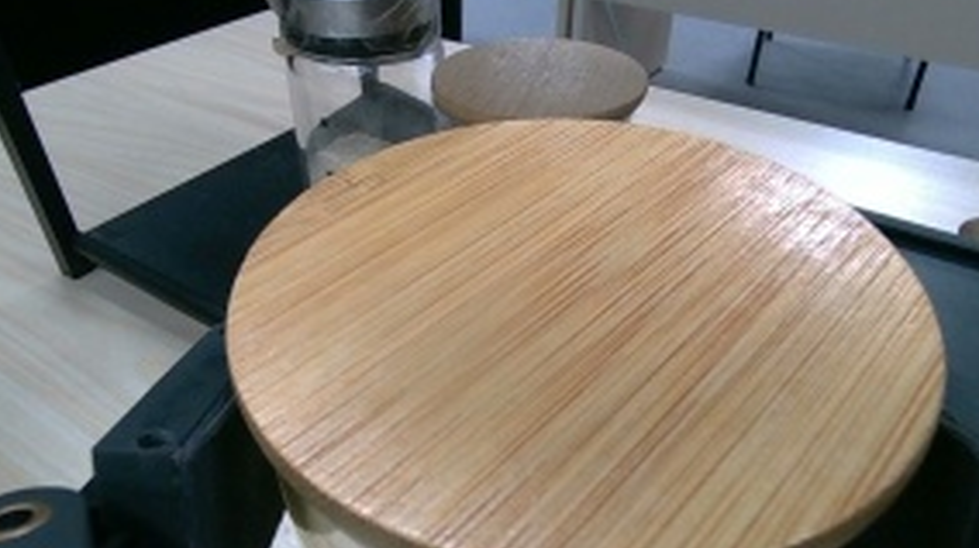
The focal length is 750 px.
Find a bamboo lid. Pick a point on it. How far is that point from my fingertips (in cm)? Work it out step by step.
Where the fingertips would meet: at (537, 347), depth ≈ 11.2 cm
Bamboo lid: at (587, 346), depth ≈ 5.8 cm
Forward = object depth - fingertip depth = 5.8 - 11.2 = -5.4 cm
Right of the fingertips ≈ 0.0 cm
Down from the fingertips ≈ -0.3 cm
Total distance = sqrt(forward^2 + right^2 + down^2) = sqrt((-5.4)^2 + 0.0^2 + (-0.3)^2) = 5.4 cm
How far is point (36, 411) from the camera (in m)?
0.255
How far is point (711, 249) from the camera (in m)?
0.067
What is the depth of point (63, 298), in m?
0.306
